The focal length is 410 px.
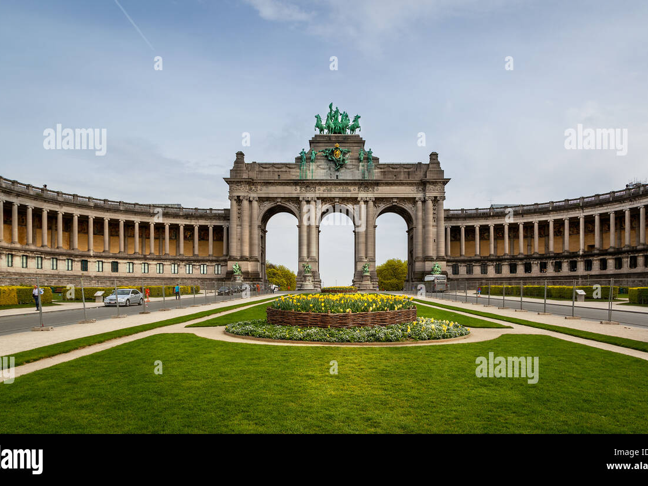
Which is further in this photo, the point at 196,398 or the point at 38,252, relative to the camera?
the point at 38,252

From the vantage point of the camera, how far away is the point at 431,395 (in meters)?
8.33

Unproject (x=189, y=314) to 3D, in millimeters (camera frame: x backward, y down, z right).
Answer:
(-29702, 5168, -9690)

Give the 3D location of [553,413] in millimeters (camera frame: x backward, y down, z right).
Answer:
(-7144, 3033, 4092)

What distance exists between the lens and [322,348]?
14161mm

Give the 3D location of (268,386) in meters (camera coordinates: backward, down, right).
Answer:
(-9.03, 3.18, -1.22)

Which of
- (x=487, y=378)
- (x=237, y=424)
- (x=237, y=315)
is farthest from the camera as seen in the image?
(x=237, y=315)

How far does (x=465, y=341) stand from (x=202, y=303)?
33557mm

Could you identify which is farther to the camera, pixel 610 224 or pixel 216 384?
pixel 610 224

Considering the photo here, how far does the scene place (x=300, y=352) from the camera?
13438 millimetres

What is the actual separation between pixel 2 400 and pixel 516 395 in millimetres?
10404

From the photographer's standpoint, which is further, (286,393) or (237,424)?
(286,393)

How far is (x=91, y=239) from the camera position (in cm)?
7888

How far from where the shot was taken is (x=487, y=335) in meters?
17.5

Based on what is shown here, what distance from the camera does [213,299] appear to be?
2080 inches

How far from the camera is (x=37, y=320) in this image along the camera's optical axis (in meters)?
26.1

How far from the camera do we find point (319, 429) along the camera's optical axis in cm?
648

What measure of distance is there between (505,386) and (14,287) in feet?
152

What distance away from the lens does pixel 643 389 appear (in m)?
8.72

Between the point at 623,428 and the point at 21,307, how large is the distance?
44809mm

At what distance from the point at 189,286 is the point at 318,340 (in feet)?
180

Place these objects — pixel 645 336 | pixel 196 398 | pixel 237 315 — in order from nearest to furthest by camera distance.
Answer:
1. pixel 196 398
2. pixel 645 336
3. pixel 237 315

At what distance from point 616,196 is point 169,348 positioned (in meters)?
82.5
